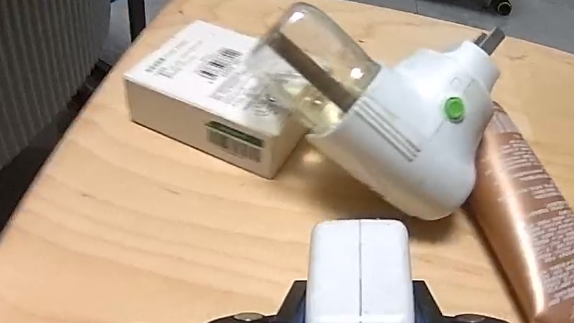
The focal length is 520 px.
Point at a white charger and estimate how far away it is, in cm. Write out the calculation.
Position in the image: (360, 305)
Edges: (305, 307), (414, 307)
Size in the image = 414 - 305 = 109 px
Physical size ~ 2.6 cm
Depth = focal length * physical size / size in the image = 520 * 2.6 / 109 = 12.4 cm
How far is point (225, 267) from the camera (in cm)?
17.8
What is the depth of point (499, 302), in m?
0.189
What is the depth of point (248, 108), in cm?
20.0
